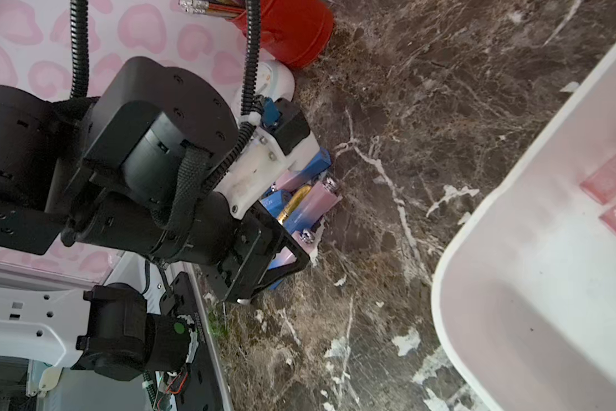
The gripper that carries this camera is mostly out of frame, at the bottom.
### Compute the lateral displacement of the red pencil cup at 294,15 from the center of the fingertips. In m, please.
About 0.035 metres to the right.

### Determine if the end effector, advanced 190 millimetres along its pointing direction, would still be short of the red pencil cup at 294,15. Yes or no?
Yes

